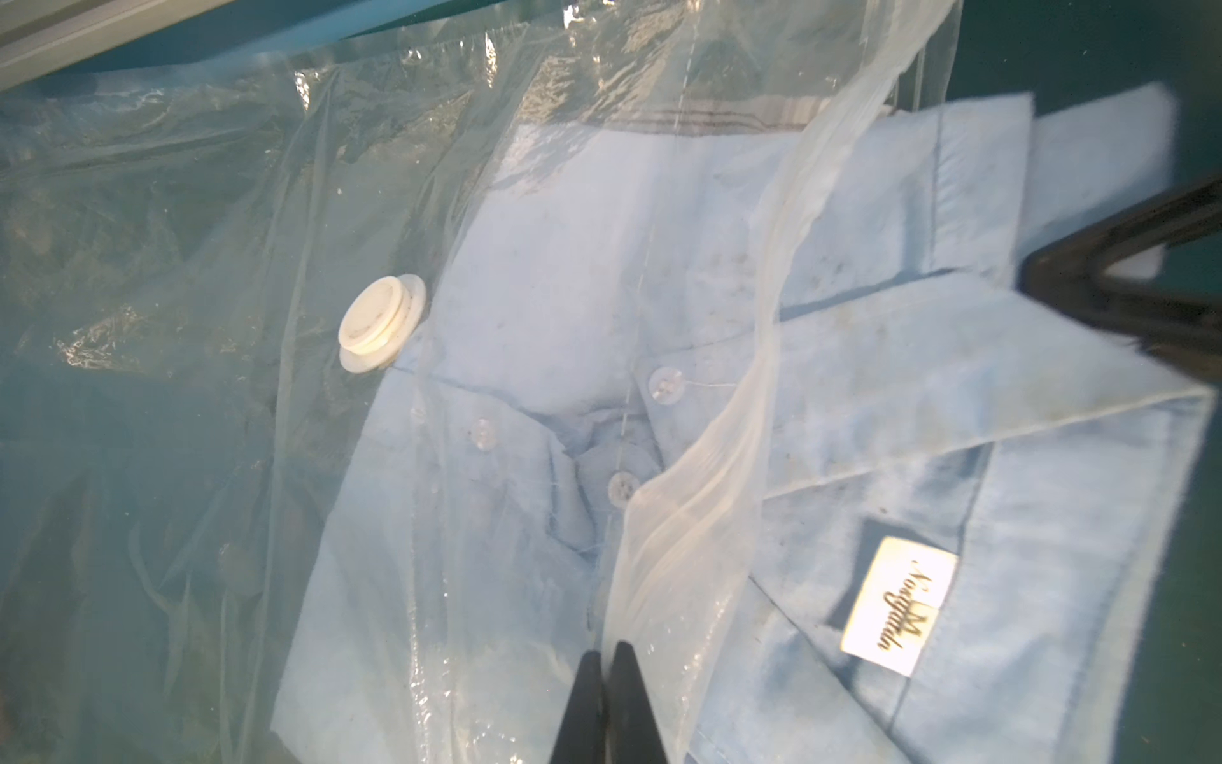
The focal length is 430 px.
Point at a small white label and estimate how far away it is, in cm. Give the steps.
Position in the image: (910, 574)
Endpoints: (875, 662), (922, 544)
Size in pixels = √((922 - 875)² + (662 - 544)²) = 127 px
True size ≈ 3.3 cm
Distance from the camera = focal length × true size / size in pixels = 430 × 3.3 / 127 = 11.2 cm
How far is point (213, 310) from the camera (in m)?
0.26
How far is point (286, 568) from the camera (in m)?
0.21
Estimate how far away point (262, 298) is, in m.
0.25
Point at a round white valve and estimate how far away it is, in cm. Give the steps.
Position in the image: (379, 322)
Endpoints: (347, 370), (411, 274)
Size in pixels = √((411 - 347)² + (370 - 274)²) = 115 px
True size ≈ 6.0 cm
Distance from the camera = focal length × true size / size in pixels = 430 × 6.0 / 115 = 22.4 cm
